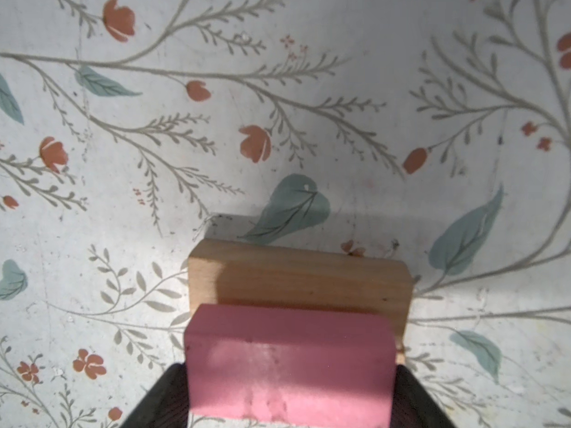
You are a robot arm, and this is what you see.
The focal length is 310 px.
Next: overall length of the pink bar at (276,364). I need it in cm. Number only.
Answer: 5.9
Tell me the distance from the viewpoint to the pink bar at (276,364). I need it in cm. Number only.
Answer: 8.8
